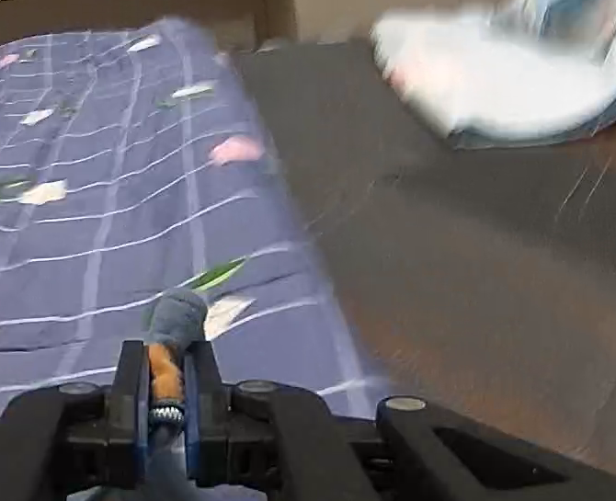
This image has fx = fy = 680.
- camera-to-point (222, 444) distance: 9.3 cm.
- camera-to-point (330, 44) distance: 117.9 cm.
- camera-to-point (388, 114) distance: 78.9 cm.
